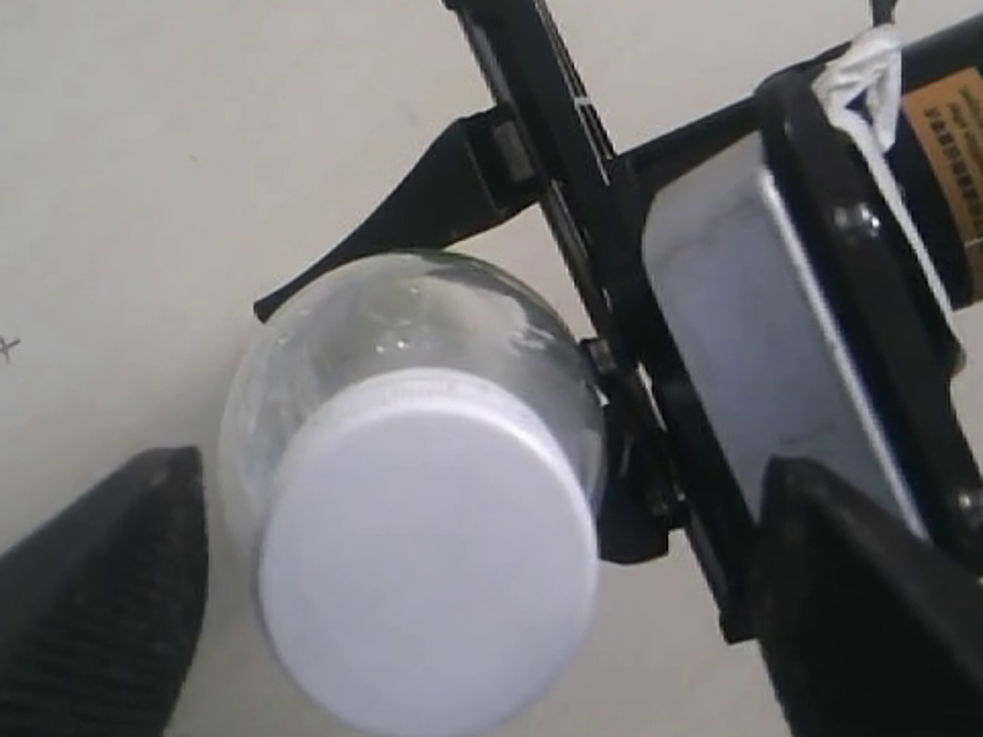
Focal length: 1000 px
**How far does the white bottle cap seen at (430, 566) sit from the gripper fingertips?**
Approx. 1.6 centimetres.

